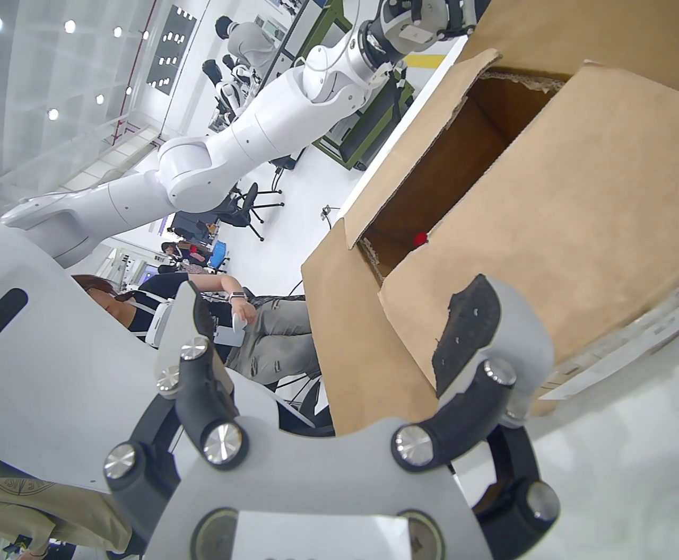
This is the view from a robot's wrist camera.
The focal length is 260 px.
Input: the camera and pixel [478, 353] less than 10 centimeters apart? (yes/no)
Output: Yes.
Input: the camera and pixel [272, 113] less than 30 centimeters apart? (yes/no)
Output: No.
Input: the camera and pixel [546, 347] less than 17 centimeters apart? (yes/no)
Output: Yes.
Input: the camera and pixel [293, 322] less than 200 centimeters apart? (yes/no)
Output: Yes.
